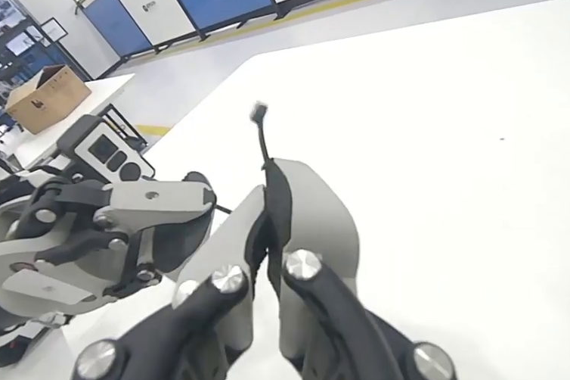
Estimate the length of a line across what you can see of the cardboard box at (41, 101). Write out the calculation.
True size ≈ 36.0 cm
Edge pixels: (15, 120), (78, 76)
Apparent size = √((78 − 15)² + (120 − 76)²) = 77 px
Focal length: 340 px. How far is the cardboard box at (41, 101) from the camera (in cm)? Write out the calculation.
Depth = focal length × true size ÷ apparent size = 340 × 36.0 ÷ 77 = 159.0 cm
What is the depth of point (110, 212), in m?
0.184
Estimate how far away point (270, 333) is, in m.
0.256
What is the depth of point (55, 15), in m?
4.120
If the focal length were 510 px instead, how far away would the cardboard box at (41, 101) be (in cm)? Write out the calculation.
Depth = focal length × true size ÷ apparent size = 510 × 36.0 ÷ 77 = 238.4 cm
